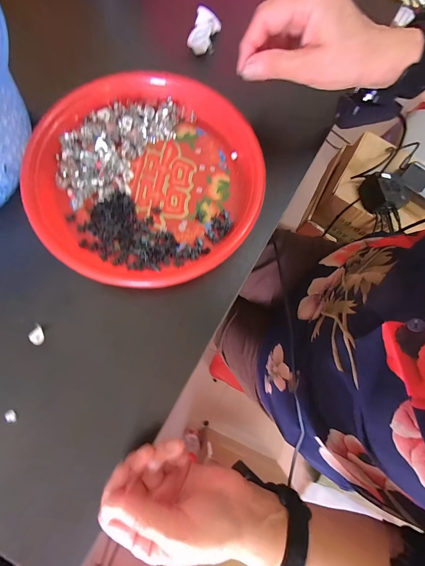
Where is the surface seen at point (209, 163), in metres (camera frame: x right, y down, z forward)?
(-0.004, -0.140, 0.292)

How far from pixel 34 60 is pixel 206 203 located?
0.391 metres

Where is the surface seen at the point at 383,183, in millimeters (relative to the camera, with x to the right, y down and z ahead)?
(382, -223, 558)

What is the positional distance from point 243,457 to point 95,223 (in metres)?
0.861

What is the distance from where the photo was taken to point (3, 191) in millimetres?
253

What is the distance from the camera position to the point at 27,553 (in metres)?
0.216

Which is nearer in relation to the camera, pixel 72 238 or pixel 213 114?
pixel 72 238

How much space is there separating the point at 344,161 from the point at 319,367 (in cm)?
56.3

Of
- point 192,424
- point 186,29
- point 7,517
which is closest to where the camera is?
point 7,517

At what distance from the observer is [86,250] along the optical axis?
0.260 m

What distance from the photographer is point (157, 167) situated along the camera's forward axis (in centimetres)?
28.5

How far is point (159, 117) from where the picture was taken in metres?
0.296

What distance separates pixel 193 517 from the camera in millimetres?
186

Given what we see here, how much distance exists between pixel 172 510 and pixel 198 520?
2.1cm

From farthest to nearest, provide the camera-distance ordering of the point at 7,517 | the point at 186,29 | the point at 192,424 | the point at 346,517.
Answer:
the point at 192,424 → the point at 186,29 → the point at 346,517 → the point at 7,517

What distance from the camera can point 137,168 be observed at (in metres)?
0.284

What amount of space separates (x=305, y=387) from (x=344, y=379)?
59mm

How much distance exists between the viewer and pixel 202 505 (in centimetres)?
19.7

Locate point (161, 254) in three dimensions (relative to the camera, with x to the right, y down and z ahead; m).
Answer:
(-0.053, -0.030, 0.257)

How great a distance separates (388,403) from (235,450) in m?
0.760

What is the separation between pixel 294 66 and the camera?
8.96 inches

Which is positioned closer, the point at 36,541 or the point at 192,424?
the point at 36,541
